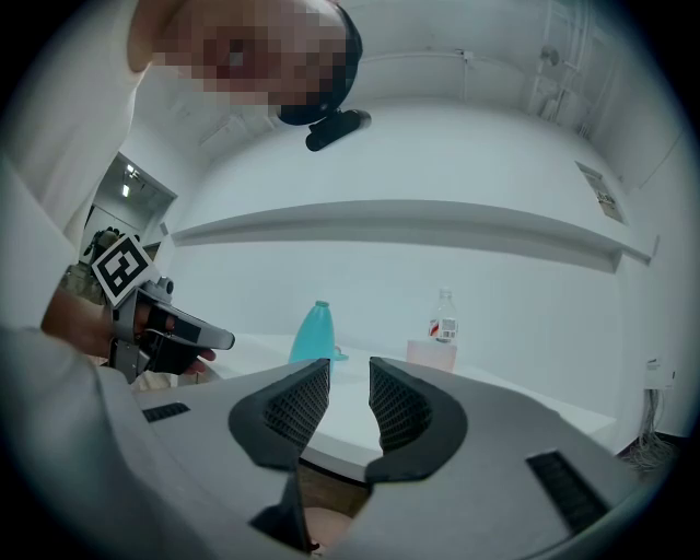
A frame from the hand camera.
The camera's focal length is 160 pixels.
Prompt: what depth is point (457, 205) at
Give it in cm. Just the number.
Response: 68.7

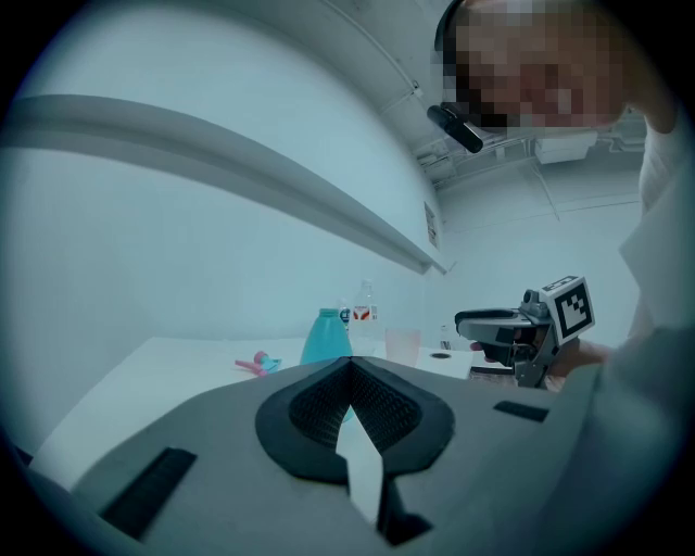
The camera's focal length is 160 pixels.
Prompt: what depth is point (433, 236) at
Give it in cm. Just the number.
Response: 201.1

